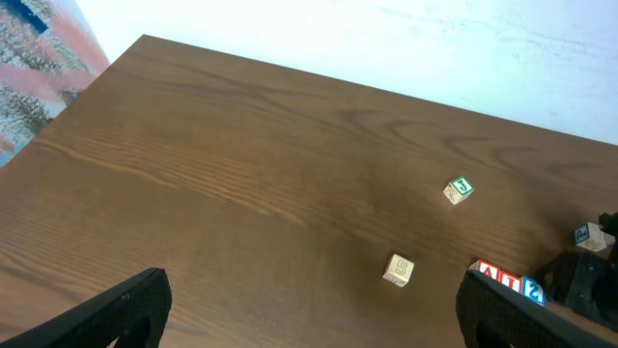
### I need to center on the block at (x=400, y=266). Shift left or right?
right

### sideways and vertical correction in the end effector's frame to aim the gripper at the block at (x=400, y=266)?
right 0.121 m, down 0.229 m

